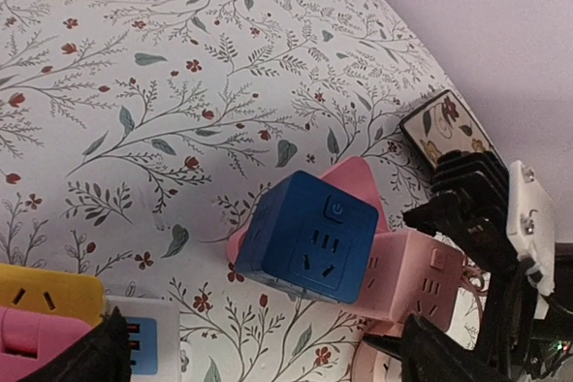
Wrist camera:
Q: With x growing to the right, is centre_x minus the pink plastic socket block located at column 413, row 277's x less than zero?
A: yes
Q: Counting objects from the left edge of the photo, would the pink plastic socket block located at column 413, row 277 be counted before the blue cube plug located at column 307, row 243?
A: no
